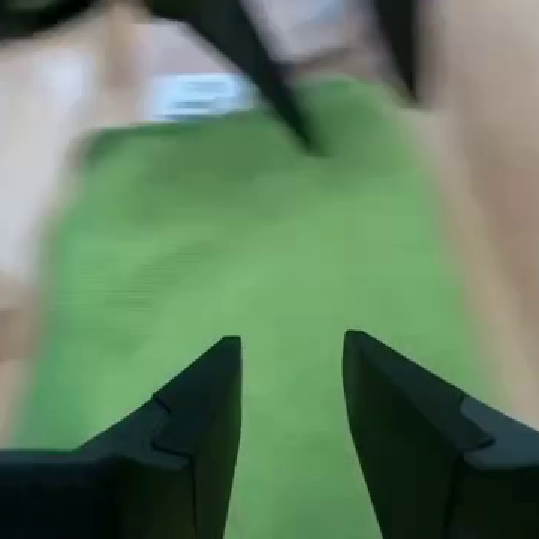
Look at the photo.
### The small white care tag @ (186, 96): how do the jaws need to move on all three axes to get there? Answer in a sentence.
The small white care tag @ (186, 96) is 4.5 centimeters left, 5.6 centimeters up and 17.0 centimeters forward.

### gripper pushed 6.4 centimeters where it points... still short of the green towel @ (229, 237)? Yes or no?
yes

### The green towel @ (229, 237), left or right of the fingertips, and how much? Tell me briefly.
Maybe 2.1 centimeters left.

